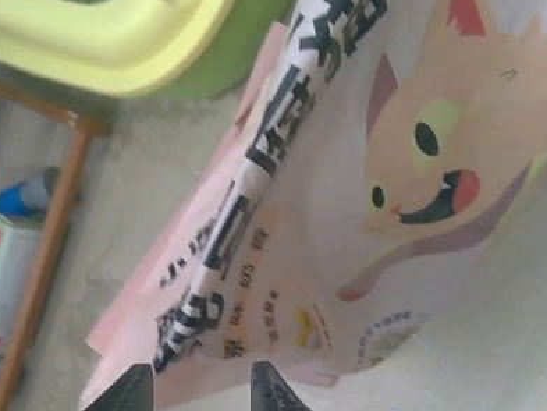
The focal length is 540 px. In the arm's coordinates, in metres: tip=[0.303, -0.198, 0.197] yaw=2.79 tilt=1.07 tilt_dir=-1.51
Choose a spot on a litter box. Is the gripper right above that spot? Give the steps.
Litter box: pixel (178, 28)
Spot straight below the gripper: (250, 370)
Error right in the picture ≈ -0.075 m
Error up in the picture ≈ 0.163 m
Picture right, in the arm's axes = (cos(yaw), sin(yaw)) = (cos(2.79), sin(2.79)) = (-0.939, 0.344)
Picture up, in the arm's axes = (-sin(yaw), cos(yaw)) = (-0.344, -0.939)
Move = error right × picture right + error up × picture up = -0.075 × (-0.939, 0.344) + 0.163 × (-0.344, -0.939) = (0.014, -0.179) m
Target = tip + move = (0.303, -0.198) + (0.014, -0.179) = (0.317, -0.377) m
Length of the move = √(0.014² + (-0.179)²) = 0.180 m
Lined up (within 0.02 m)? 0.180 ≥ 0.02, so no
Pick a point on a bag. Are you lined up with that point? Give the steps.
Bag: pixel (423, 84)
Spot straight below the gripper: (250, 370)
Error right in the picture ≈ 0.049 m
Error up in the picture ≈ 0.090 m
Picture right, in the arm's axes = (cos(yaw), sin(yaw)) = (cos(2.79), sin(2.79)) = (-0.939, 0.344)
Picture up, in the arm's axes = (-sin(yaw), cos(yaw)) = (-0.344, -0.939)
Move = error right × picture right + error up × picture up = 0.049 × (-0.939, 0.344) + 0.090 × (-0.344, -0.939) = (-0.077, -0.068) m
Target = tip + move = (0.303, -0.198) + (-0.077, -0.068) = (0.226, -0.266) m
Length of the move = √((-0.077)² + (-0.068)²) = 0.103 m
Lined up (within 0.02 m)? 0.103 ≥ 0.02, so no
